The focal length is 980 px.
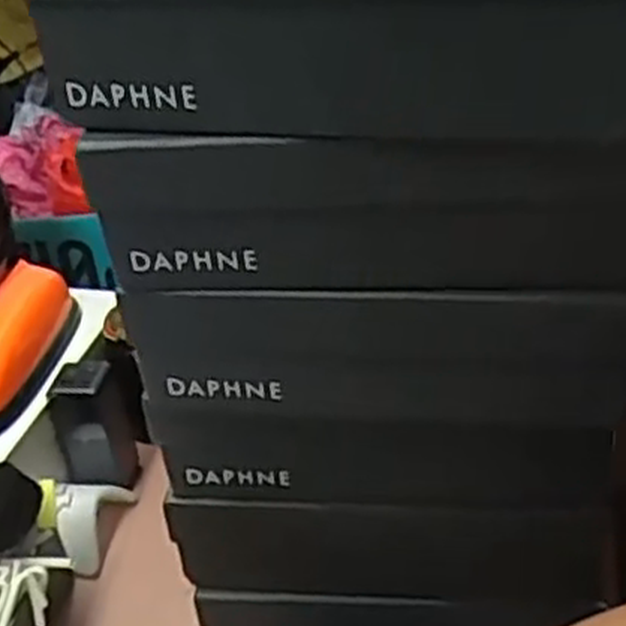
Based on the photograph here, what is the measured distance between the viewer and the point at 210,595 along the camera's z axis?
740mm

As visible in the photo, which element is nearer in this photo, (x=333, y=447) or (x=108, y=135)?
(x=108, y=135)

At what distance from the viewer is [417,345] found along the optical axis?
55.0cm

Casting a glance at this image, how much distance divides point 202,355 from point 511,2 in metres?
0.272

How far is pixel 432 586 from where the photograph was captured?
70.6 centimetres

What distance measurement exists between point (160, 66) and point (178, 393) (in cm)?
21.5

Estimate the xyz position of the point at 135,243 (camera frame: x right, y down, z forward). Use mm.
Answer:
(-98, -38, 543)

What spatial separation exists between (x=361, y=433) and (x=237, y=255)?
0.148 meters

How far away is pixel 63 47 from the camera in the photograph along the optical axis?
487mm

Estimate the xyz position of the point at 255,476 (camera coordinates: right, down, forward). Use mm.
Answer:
(-39, 112, 670)

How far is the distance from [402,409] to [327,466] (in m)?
0.087

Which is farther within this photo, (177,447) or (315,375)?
(177,447)

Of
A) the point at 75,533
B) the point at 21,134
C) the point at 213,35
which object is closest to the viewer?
the point at 213,35

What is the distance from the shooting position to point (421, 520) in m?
0.668

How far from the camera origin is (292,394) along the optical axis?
0.595m

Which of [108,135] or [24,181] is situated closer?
[108,135]

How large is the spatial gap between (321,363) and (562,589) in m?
0.265

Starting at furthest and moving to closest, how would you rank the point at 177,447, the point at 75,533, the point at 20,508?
1. the point at 75,533
2. the point at 20,508
3. the point at 177,447

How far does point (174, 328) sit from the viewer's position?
578 mm

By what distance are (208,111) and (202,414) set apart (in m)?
0.207

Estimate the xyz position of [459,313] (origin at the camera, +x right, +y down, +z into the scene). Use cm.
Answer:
(7.9, 0.0, 53.6)

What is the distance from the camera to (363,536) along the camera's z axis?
0.685m

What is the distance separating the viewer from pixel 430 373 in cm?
56.2
